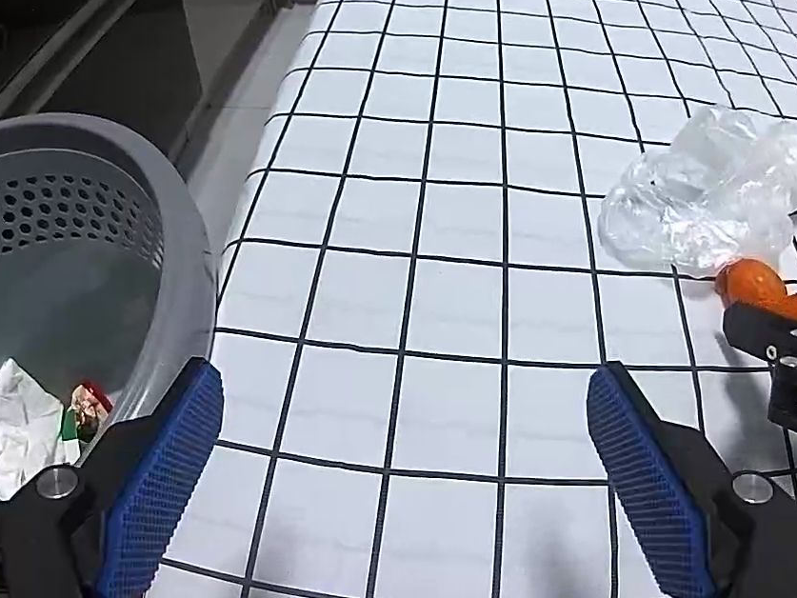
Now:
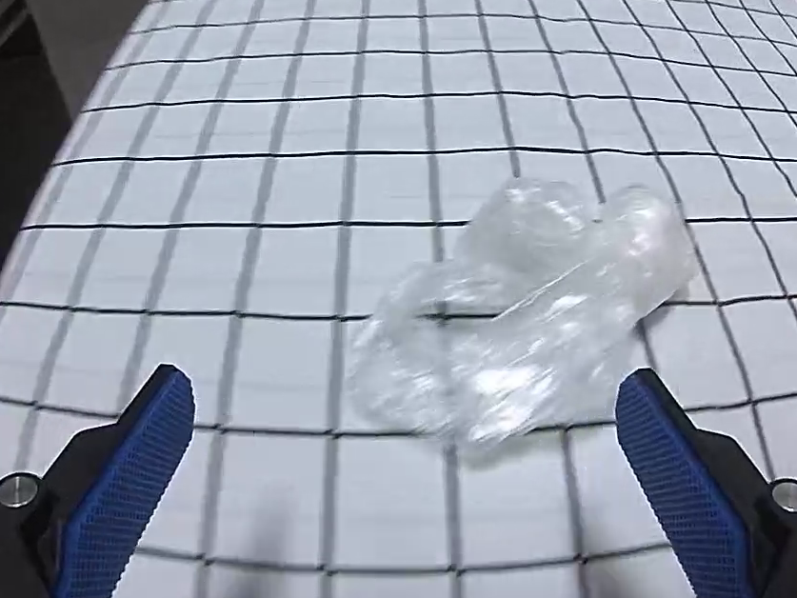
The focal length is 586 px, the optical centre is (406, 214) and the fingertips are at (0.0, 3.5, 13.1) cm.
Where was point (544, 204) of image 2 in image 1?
[732, 125]
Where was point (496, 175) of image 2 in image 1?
[676, 115]
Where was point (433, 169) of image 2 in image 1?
[630, 106]
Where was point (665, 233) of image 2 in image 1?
out of view
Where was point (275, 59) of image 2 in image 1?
[479, 12]
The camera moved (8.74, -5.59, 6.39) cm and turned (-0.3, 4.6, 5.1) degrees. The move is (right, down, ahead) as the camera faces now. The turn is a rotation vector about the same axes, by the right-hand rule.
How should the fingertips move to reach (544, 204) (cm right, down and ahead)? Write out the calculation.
In image 1: (732, 125)
Lens distortion: too large to triangulate
Depth: about 20.4 cm
Right of the camera = (x - centre x) * depth / focal length = (544 - 406) * 20.4 / 586 = 4.8 cm
Down from the camera = (y - centre y) * depth / focal length = (204 - 214) * 20.4 / 586 = -0.3 cm
From the fingertips = (right, down, depth) - fingertips = (4.8, -0.3, 20.4) - (0.0, 3.5, 13.1) = (4.8, -3.8, 7.3) cm
Is that point where the fingertips would close? no
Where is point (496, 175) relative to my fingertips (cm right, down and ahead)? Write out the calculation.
In image 1: (676, 115)
Lens distortion: too large to triangulate
Depth: about 26.9 cm
Right of the camera = (x - centre x) * depth / focal length = (496 - 406) * 26.9 / 586 = 4.1 cm
Down from the camera = (y - centre y) * depth / focal length = (175 - 214) * 26.9 / 586 = -1.8 cm
From the fingertips = (right, down, depth) - fingertips = (4.1, -1.8, 26.9) - (0.0, 3.5, 13.1) = (4.1, -5.3, 13.8) cm
Is that point where the fingertips would close? no
